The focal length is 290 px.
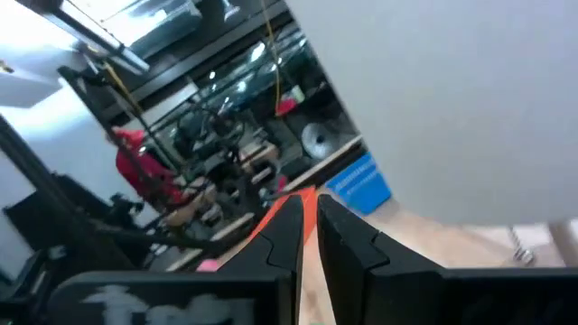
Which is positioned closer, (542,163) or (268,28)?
(542,163)

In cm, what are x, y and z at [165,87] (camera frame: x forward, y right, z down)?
(413.6, -170.6, -104.0)

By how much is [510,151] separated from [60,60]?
12.439 ft

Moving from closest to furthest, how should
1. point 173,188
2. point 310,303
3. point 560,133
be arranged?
point 560,133
point 310,303
point 173,188

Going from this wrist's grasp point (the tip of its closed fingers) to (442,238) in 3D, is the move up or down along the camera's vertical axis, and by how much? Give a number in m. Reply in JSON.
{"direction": "down", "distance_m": 0.083}

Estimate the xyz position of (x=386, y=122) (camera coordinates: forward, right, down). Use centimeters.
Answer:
(14.5, 4.9, -1.9)

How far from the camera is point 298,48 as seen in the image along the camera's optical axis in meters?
4.35

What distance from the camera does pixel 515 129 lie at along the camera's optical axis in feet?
0.34

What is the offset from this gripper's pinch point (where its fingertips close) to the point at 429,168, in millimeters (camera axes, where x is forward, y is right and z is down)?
(28, 56, -15)

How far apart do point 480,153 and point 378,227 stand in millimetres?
390

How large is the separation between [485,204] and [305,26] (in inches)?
5.00

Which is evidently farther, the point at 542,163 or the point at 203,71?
the point at 203,71

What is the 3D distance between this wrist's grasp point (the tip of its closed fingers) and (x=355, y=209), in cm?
46.8

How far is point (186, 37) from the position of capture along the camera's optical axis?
414.0cm

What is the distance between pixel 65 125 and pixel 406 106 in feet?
10.14

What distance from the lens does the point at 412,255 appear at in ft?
0.21

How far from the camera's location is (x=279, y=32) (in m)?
4.36

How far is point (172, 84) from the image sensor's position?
414.9cm

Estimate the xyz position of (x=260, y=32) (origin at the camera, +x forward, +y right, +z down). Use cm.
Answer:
(431.5, -38.6, -189.3)

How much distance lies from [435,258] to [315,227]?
0.908 ft

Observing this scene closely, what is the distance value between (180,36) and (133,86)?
37.39 inches

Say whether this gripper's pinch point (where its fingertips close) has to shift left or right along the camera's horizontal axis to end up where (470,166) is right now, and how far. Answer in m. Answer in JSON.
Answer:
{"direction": "right", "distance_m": 0.066}

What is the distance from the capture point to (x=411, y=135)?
0.14 meters

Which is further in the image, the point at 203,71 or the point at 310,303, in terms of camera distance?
the point at 203,71

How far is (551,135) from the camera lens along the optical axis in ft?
0.32

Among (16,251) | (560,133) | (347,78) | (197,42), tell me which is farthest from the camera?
(197,42)

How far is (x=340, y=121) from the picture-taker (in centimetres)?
405.6
